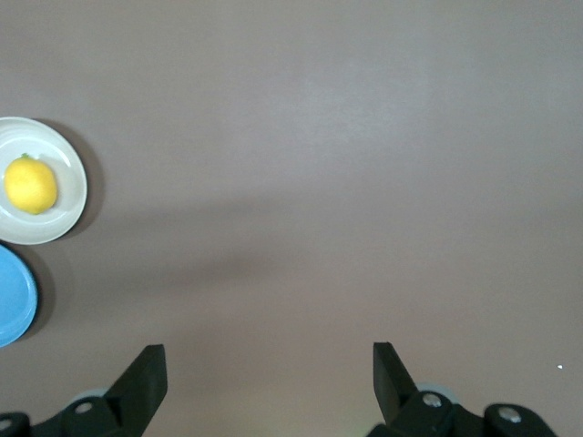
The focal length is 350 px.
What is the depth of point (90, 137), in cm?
55.9
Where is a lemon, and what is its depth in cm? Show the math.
Pixel: (32, 185)
Edge pixels: (12, 204), (48, 167)
Apparent span = √((48 − 12)² + (204 − 167)²) = 52 px
Real span ≈ 7.2 cm
Distance from the camera = focal length × real span / apparent span = 350 × 7.2 / 52 = 48.5 cm
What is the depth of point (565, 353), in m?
0.644
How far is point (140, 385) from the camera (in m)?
0.124
